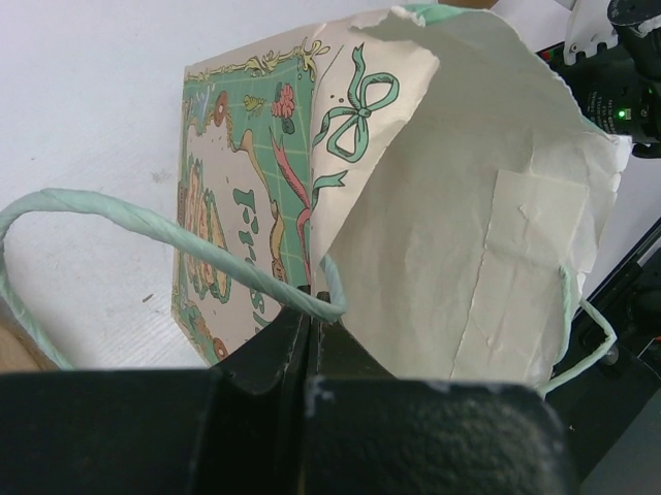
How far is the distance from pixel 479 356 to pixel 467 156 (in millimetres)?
111

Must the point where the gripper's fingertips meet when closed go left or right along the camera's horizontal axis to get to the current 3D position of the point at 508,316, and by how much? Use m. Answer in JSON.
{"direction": "right", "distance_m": 0.098}

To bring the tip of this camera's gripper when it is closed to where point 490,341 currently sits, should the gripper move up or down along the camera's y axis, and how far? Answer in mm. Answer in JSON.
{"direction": "down", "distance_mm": 32}

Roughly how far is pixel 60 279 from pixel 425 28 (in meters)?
0.427

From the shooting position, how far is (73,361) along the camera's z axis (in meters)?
0.395

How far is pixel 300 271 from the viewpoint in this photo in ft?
0.436

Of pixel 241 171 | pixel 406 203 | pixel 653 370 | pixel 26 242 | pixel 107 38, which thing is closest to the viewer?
pixel 241 171

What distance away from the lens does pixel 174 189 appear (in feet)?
1.434

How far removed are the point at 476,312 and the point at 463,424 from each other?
0.212 metres

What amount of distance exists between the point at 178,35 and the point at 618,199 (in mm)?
599

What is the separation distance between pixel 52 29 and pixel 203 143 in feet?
1.156

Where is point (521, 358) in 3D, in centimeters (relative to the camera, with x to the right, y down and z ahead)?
(9.7, 5.3, 20.3)

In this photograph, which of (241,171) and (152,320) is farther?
(152,320)

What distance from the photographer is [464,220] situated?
22.7 centimetres

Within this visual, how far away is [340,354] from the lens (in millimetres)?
86

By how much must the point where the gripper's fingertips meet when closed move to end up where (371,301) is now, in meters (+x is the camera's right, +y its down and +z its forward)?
(0.034, 0.016, 0.126)

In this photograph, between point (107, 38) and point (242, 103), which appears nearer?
point (242, 103)

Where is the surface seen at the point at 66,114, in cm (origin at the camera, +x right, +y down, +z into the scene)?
(-27.6, -14.5, 42.3)

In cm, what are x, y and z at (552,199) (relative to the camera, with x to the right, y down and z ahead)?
(10.1, -2.4, 18.3)

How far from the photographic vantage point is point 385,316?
0.273 metres

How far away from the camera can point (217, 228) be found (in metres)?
0.211

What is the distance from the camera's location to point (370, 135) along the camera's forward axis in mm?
106

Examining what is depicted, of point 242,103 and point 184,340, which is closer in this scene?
point 242,103

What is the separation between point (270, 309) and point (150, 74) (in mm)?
400

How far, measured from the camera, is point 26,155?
0.411 meters

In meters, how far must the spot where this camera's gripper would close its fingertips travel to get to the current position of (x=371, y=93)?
0.074

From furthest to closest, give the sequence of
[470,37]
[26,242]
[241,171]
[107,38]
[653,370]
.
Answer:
1. [653,370]
2. [107,38]
3. [26,242]
4. [241,171]
5. [470,37]
